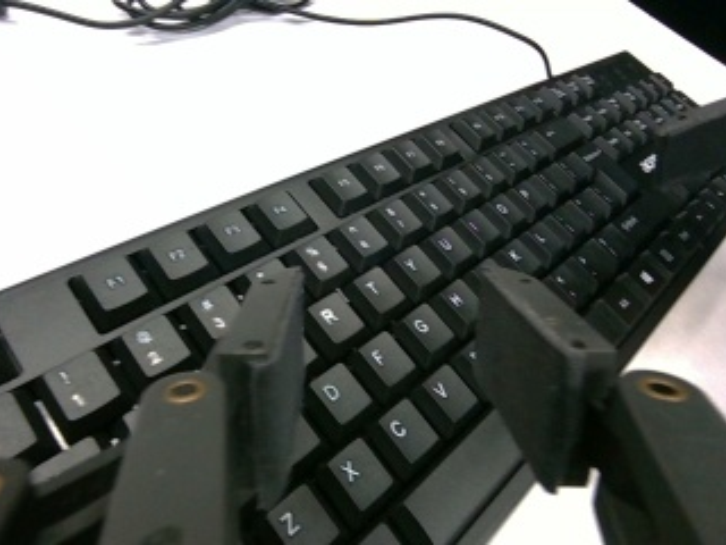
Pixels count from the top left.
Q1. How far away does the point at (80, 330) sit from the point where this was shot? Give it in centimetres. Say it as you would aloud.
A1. Thirteen centimetres.

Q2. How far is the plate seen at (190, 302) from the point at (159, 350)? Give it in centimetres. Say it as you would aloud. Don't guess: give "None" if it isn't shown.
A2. None

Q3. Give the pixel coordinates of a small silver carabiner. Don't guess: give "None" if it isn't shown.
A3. None

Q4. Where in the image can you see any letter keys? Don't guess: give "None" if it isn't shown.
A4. (370, 296)

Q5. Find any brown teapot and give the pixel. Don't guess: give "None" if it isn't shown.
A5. None

